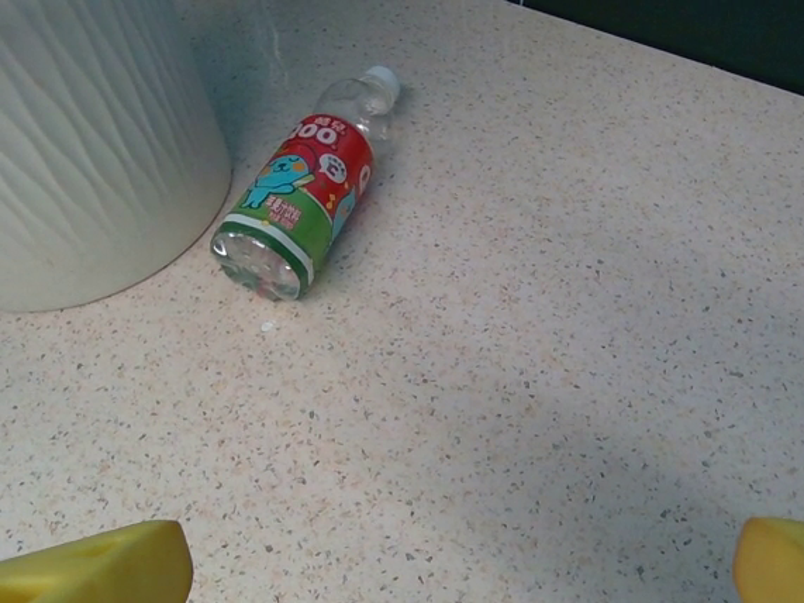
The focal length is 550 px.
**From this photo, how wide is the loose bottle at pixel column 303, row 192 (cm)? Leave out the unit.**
6.0

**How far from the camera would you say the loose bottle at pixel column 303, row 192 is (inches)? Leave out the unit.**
13.0

